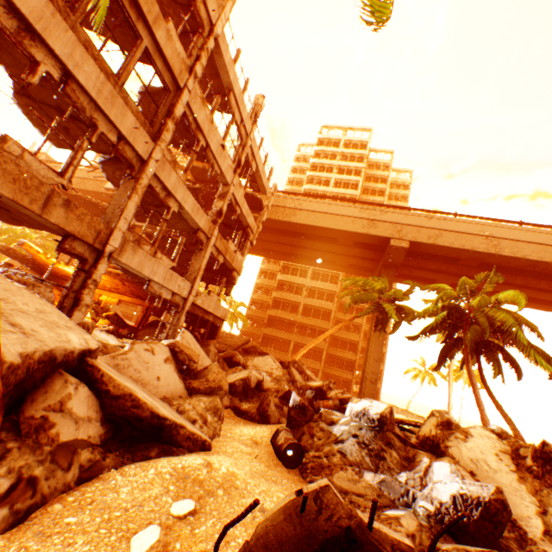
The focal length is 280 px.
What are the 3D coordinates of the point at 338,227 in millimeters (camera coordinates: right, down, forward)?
(6262, -4880, 27641)

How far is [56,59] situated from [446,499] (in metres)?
11.1

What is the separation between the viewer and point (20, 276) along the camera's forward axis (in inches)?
241

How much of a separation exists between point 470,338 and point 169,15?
21889 millimetres

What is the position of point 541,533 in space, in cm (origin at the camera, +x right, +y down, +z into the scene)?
(469, 455, 488)

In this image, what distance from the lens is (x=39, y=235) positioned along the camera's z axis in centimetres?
3603

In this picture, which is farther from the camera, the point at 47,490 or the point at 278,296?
the point at 278,296

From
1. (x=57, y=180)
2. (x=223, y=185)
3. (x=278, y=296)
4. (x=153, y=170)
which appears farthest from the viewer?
(x=278, y=296)

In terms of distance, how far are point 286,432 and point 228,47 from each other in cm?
1401

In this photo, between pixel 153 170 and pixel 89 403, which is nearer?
pixel 89 403

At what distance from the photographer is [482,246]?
24641 mm

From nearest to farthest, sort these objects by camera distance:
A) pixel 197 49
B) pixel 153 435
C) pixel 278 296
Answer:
pixel 153 435, pixel 197 49, pixel 278 296

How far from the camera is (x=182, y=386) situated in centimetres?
723

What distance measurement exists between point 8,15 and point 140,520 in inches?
317

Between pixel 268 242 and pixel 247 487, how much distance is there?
32462 mm

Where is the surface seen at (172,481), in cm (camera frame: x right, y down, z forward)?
(-131, 261, 350)

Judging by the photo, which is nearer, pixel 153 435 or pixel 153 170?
pixel 153 435

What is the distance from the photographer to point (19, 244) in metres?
15.4

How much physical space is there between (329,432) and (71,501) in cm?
561

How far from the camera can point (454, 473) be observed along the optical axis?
18.0 ft

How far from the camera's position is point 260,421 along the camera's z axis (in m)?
8.62

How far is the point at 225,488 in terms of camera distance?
3623mm

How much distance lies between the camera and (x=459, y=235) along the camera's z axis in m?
25.2
